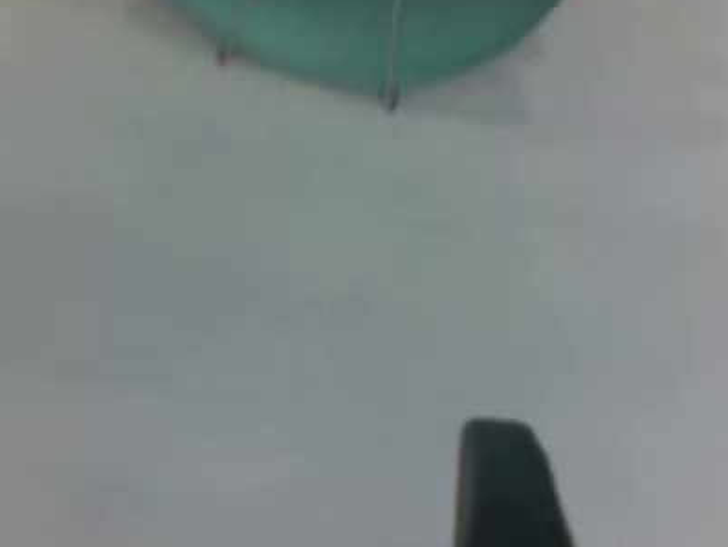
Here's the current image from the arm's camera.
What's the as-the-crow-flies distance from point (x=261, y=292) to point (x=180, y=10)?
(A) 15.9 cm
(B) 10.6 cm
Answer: A
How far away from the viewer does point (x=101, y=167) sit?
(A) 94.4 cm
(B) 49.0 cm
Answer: B
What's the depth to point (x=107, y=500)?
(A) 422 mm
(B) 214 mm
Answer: A
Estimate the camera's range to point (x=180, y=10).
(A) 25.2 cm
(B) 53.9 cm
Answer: B
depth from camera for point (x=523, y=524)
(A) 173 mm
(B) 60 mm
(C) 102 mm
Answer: C
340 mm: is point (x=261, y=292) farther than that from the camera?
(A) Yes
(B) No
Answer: A
